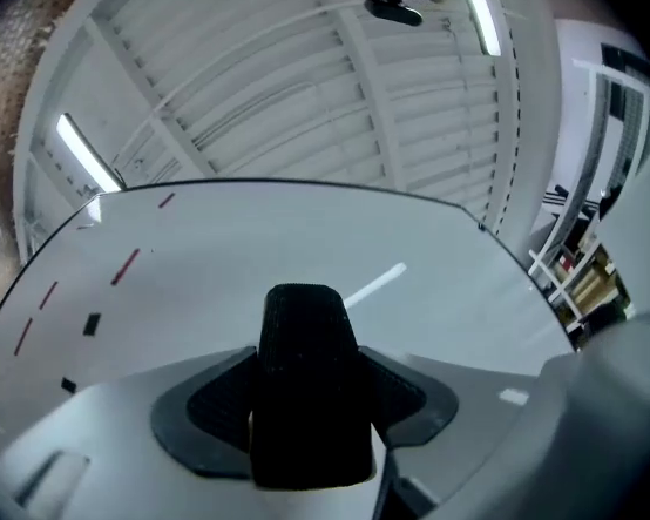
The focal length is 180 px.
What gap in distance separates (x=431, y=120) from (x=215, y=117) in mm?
1892

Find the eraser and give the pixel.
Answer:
(307,377)

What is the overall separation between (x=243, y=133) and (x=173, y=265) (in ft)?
5.108

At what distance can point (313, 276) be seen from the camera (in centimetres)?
19.7

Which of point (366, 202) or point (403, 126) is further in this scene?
point (403, 126)

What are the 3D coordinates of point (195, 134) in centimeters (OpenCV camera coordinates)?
(-106.8, -108.7, 108.9)

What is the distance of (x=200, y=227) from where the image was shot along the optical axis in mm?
227

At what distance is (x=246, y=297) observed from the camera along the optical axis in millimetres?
160

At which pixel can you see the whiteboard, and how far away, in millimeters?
(283, 247), 225 millimeters

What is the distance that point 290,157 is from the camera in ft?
4.683

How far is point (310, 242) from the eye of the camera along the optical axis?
0.242 metres

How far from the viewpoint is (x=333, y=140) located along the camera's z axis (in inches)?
54.18

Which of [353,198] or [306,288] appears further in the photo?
[353,198]

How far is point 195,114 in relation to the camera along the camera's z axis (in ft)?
3.218

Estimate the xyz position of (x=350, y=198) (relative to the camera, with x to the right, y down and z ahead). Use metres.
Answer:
(0.057, -0.136, 0.384)

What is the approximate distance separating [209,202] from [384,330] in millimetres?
348

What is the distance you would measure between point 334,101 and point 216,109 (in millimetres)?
947

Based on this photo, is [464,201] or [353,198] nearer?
[353,198]

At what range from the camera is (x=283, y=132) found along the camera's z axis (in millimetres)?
1260
